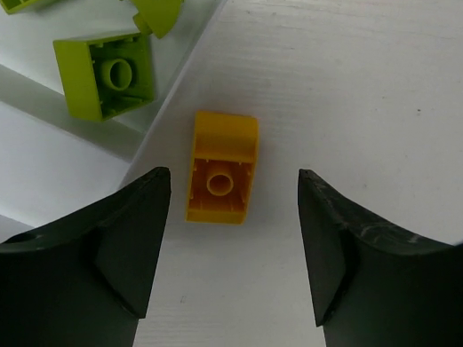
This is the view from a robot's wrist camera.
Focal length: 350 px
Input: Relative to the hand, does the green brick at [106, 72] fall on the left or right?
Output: My answer: left.
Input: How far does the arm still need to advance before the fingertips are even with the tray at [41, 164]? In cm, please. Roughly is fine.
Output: The tray at [41, 164]: 2 cm.
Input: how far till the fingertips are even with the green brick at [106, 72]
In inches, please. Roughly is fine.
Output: Around 1 in forward.
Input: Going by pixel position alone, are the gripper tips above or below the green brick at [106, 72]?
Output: The gripper tips appear below the green brick at [106, 72] in the picture.
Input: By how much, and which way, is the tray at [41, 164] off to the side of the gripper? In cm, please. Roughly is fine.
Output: Around 10 cm to the left.
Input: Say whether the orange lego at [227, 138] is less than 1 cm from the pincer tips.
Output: No
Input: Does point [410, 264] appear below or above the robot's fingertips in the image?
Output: In the image, point [410, 264] is below the robot's fingertips.
